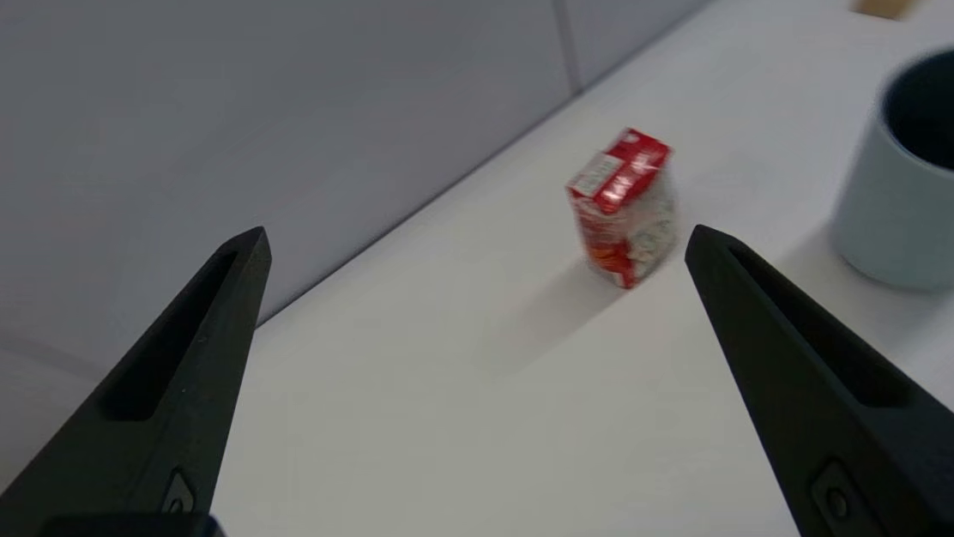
[request] Determine the physical width of the milk at x=624, y=207. [inches] Answer in a sentence.
[reply] A gripper closing on the milk at x=624, y=207 needs an opening of about 2.5 inches.
[request] Camera-to-milk at x=624, y=207 range in inches? Answer in a sentence.
[reply] From where the picture was taken, the milk at x=624, y=207 is about 10.9 inches away.
